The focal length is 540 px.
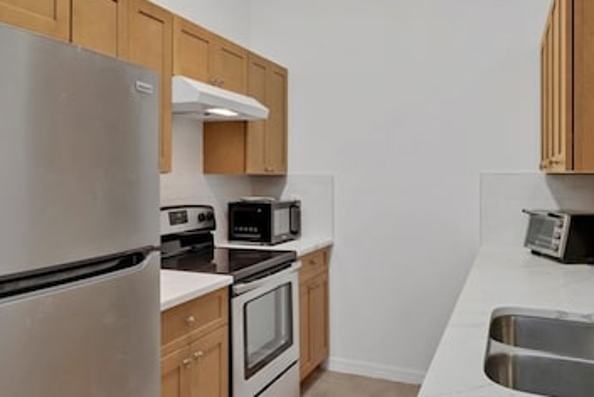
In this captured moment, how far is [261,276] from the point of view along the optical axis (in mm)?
2527

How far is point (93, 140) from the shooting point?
1.33 m

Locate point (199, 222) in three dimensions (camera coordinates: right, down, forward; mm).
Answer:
(-553, 138, 3010)

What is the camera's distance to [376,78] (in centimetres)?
354

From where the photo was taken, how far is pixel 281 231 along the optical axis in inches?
131

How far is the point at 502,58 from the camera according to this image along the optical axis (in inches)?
130

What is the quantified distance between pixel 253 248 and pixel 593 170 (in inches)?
72.3

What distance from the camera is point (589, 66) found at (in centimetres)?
164

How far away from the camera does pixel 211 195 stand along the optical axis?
10.9 feet

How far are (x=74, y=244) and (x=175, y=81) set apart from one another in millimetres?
1231

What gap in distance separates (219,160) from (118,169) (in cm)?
180

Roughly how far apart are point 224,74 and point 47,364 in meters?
1.93

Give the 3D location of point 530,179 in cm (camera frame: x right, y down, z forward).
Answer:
(139, -11, 326)

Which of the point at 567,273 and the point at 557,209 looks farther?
the point at 557,209

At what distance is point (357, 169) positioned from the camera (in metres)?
3.59

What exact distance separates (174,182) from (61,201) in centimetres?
170

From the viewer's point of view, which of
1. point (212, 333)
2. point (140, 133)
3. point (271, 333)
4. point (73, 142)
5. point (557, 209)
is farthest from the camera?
point (557, 209)

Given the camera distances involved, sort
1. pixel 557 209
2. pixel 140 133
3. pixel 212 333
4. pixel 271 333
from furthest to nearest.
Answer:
1. pixel 557 209
2. pixel 271 333
3. pixel 212 333
4. pixel 140 133

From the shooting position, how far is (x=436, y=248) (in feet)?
11.3

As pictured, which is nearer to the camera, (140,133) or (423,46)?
(140,133)

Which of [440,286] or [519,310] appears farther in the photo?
[440,286]

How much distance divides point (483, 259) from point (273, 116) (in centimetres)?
155

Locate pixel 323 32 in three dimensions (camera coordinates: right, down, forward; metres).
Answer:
(0.18, -1.12, 3.65)
